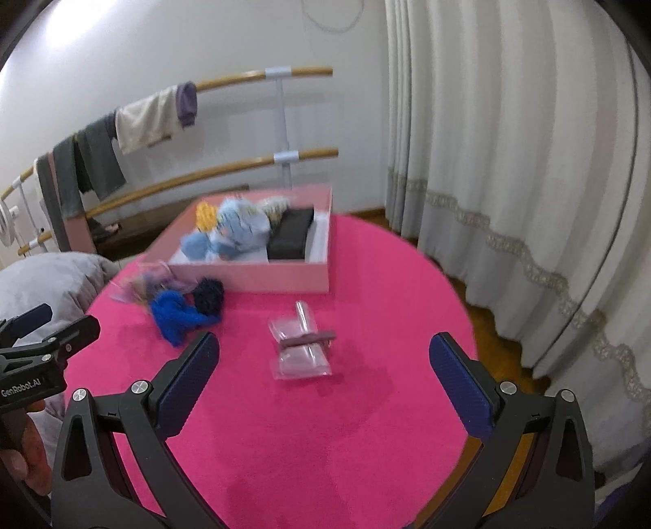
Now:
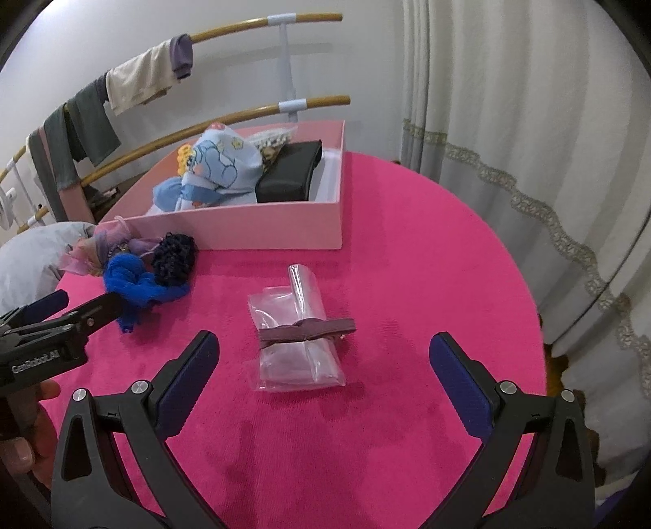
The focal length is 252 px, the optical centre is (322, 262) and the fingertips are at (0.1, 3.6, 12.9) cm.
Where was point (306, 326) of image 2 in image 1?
[307, 337]
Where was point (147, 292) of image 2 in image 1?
[194, 319]
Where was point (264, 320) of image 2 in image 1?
[280, 335]
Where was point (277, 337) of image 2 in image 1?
[289, 343]
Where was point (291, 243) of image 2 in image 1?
[294, 288]
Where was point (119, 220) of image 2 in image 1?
[162, 265]
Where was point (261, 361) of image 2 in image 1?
[280, 360]
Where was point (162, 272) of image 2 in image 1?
[205, 305]
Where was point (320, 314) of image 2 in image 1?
[316, 331]
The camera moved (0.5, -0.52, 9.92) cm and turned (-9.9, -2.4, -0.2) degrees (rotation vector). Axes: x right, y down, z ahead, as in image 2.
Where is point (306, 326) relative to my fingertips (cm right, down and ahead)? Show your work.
In image 1: (307, 337)
Lens distortion: too large to triangulate
Depth ≈ 13.0 cm
Right of the camera = (x − centre x) × depth / focal length = (306 − 322) × 13.0 / 252 = -0.8 cm
Down from the camera = (y − centre y) × depth / focal length = (326 − 262) × 13.0 / 252 = 3.3 cm
From the fingertips = (right, down, depth) − fingertips = (-0.8, 3.3, 13.0) − (0.1, 3.6, 12.9) = (-0.9, -0.3, 0.1) cm
Would the fingertips close on that exact spot? yes
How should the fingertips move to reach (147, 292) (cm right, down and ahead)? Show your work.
In image 1: (194, 319)
Lens distortion: too large to triangulate
Depth ≈ 15.9 cm
Right of the camera ≈ -13.5 cm
Down from the camera ≈ 2.4 cm
From the fingertips = (right, down, depth) − fingertips = (-13.5, 2.4, 15.9) − (0.1, 3.6, 12.9) = (-13.6, -1.2, 3.0) cm
Would the fingertips close on that exact spot? no
